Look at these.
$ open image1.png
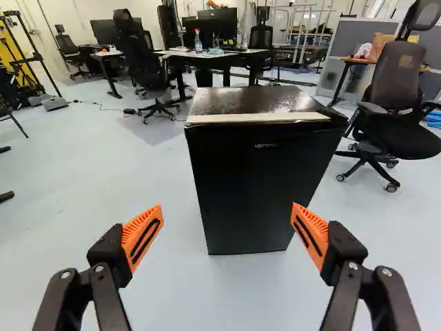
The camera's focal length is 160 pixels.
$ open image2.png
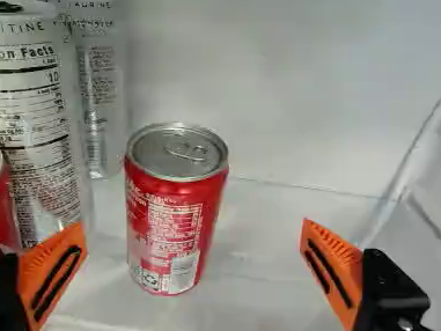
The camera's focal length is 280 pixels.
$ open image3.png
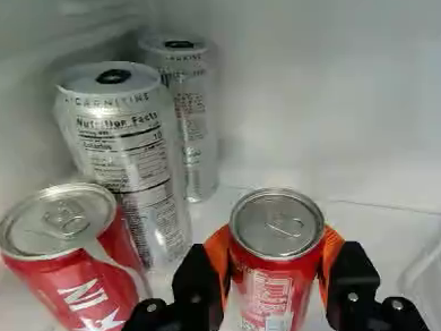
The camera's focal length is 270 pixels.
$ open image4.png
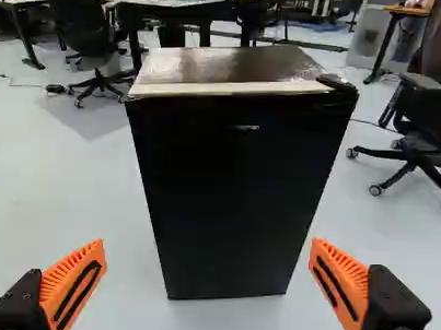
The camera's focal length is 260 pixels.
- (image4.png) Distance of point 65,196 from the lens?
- 144 centimeters
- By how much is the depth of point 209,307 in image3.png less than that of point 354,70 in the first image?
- 257 centimeters
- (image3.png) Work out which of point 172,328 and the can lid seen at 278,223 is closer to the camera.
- Point 172,328
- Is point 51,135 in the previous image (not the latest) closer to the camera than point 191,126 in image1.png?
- Yes
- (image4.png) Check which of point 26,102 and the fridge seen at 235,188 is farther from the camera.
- Point 26,102
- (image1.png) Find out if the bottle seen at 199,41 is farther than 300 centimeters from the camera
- No
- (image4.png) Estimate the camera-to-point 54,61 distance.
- 389 centimeters
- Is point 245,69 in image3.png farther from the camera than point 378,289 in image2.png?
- Yes
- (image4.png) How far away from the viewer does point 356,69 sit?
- 346 centimeters
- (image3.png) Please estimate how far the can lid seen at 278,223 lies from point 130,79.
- 12 centimeters
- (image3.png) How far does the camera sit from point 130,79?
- 18 centimeters
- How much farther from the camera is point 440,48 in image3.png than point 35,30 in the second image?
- 10 centimeters
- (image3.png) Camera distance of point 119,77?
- 18 centimeters
